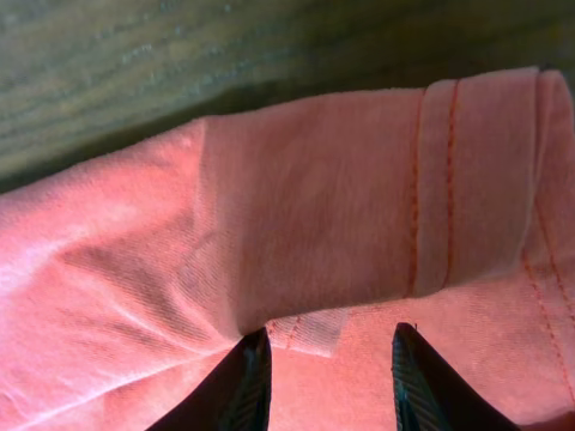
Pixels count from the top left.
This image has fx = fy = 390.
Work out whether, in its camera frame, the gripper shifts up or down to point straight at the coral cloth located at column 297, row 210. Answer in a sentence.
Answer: The answer is up.
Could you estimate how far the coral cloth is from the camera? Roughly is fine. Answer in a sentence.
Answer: I'd estimate 4 in.
